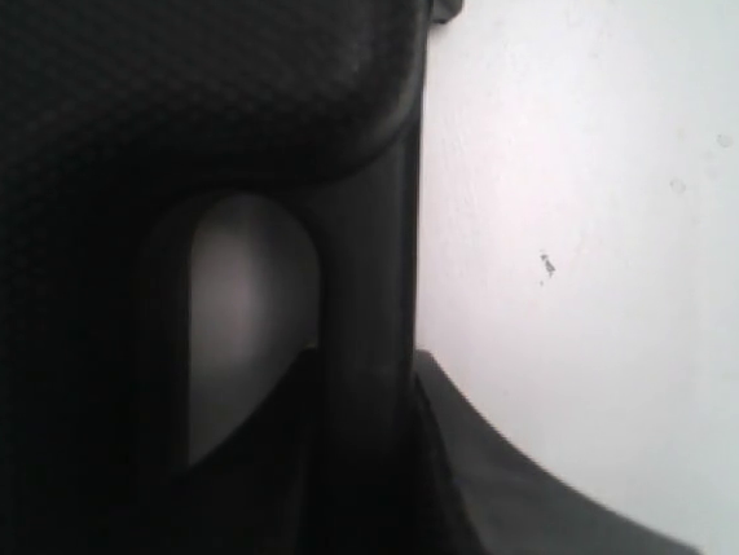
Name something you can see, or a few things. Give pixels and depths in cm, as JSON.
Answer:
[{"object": "textured shell", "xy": [139, 97], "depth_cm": 6.7}]

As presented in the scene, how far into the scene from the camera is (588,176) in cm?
12.0

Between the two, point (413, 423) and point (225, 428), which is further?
point (225, 428)

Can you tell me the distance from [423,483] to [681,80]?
9.0 cm

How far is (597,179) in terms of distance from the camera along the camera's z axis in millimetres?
120

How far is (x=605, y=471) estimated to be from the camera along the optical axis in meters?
0.128

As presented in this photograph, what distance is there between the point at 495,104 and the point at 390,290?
0.051m

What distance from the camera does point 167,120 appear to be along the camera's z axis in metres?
0.068

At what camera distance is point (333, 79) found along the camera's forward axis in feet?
0.221

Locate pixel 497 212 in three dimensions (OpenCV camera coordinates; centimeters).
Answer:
(2.4, -1.2, 12.1)

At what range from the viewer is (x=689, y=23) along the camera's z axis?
0.117m

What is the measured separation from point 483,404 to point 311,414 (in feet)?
0.151

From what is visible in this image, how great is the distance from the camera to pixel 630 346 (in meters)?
0.125

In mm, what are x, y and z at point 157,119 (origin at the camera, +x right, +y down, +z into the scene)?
(-23, -17, 67)

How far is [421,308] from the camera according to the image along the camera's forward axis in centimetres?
12.2

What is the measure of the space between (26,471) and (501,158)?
9.0cm

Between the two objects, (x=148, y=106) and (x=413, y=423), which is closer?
(x=148, y=106)
